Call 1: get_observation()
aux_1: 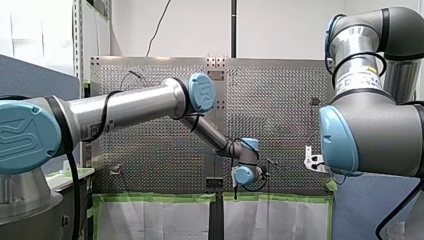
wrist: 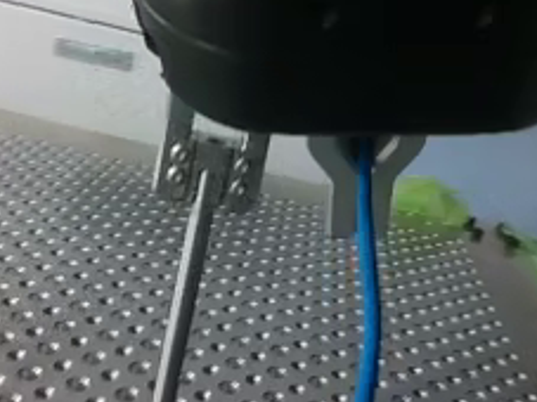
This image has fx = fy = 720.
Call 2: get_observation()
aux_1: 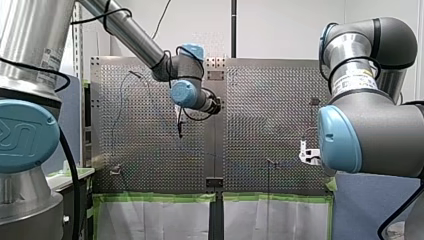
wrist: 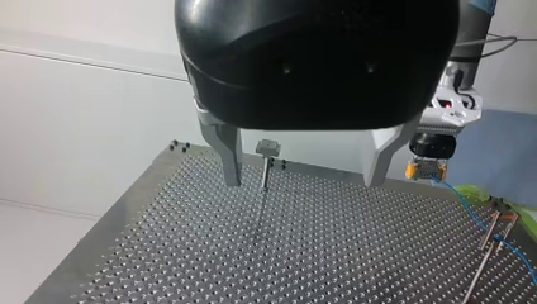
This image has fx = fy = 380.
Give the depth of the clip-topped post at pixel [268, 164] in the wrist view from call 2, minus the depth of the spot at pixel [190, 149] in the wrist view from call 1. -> 0.565 m
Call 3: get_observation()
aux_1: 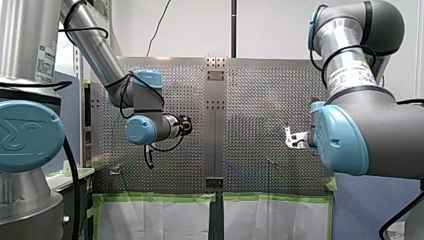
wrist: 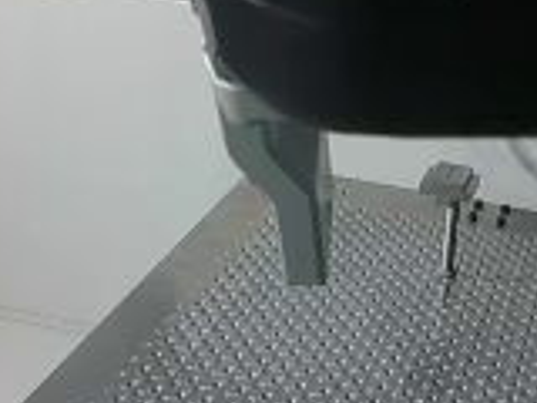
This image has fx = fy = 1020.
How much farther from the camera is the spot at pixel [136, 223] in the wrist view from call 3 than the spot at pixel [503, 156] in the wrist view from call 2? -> 0.715 m
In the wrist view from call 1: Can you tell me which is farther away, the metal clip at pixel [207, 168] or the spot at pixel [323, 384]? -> The spot at pixel [323, 384]
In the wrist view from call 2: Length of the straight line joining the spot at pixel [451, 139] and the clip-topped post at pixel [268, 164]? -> Roughly 0.339 m
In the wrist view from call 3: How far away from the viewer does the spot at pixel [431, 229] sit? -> Roughly 1.007 m
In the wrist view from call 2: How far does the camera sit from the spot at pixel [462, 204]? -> Roughly 0.874 m
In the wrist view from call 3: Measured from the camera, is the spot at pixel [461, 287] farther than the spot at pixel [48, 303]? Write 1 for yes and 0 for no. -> 0
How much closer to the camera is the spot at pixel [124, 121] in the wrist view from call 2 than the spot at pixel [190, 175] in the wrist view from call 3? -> 0.298 m
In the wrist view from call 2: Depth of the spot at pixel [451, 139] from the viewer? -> Roughly 0.640 m
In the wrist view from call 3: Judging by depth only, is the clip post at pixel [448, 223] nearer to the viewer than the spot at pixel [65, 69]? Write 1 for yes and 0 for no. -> 1
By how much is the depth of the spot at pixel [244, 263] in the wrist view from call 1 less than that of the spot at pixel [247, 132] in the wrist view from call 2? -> 0.974 m
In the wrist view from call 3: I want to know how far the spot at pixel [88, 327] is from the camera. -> Roughly 2.007 m
